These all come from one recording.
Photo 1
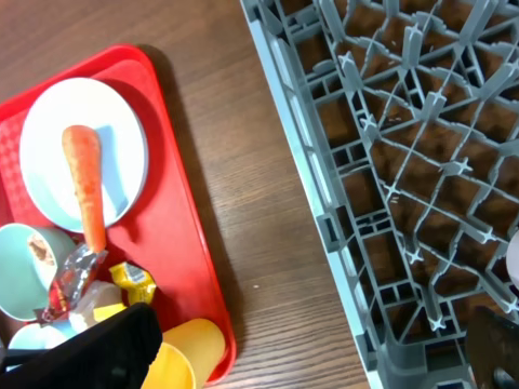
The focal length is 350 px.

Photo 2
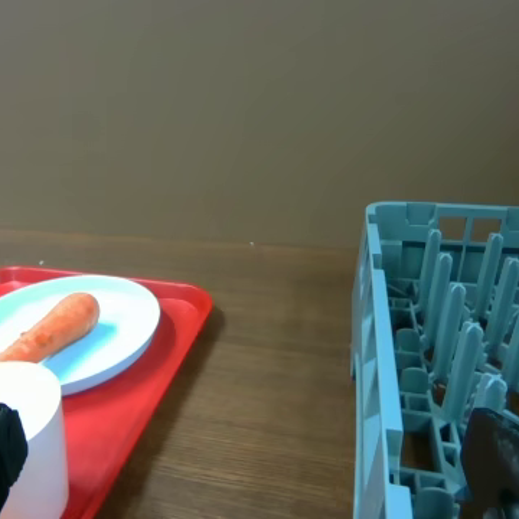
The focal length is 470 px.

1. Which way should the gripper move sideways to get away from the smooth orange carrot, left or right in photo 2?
right
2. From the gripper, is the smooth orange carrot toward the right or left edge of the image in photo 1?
left
